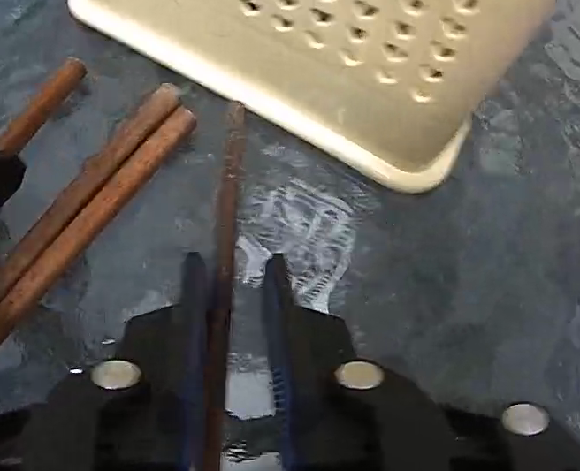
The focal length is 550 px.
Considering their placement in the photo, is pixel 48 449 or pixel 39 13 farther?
pixel 39 13

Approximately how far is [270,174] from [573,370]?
105 mm

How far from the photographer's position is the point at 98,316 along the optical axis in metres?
0.130

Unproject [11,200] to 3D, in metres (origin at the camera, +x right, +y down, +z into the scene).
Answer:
(-0.077, -0.008, 0.138)

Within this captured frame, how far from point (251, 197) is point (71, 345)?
61 millimetres

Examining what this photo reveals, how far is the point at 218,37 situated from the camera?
138 mm

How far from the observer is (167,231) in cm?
14.0

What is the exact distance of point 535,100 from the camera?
0.559ft

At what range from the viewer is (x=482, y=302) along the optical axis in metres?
0.143

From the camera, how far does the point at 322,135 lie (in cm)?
14.9

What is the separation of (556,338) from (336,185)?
7.9cm

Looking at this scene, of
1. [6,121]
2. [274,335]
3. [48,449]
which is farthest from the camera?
[6,121]

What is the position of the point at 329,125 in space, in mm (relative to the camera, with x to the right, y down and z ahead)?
(11, -30, 147)

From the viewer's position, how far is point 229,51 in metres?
0.141

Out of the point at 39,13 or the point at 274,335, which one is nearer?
the point at 274,335

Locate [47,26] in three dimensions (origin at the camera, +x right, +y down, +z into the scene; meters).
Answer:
(-0.082, -0.068, 0.160)

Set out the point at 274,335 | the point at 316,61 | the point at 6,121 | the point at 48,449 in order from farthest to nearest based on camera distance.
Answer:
the point at 6,121 → the point at 316,61 → the point at 274,335 → the point at 48,449

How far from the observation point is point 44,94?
14.4cm

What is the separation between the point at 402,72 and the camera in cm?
11.4

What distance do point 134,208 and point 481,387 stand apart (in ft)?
0.340

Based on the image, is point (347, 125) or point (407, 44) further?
point (347, 125)

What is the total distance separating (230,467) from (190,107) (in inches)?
3.93

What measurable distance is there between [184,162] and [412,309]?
0.241 ft
